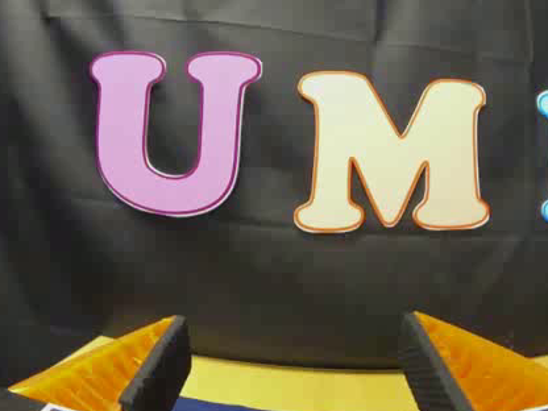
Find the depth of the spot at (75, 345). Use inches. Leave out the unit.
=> 29.3
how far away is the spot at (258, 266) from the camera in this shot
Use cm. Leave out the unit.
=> 68.3
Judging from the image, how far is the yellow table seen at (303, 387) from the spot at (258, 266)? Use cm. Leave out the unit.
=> 25.3
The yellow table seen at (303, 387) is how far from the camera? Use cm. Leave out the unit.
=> 65.9
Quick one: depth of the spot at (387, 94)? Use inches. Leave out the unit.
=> 25.0
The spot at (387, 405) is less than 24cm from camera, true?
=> no
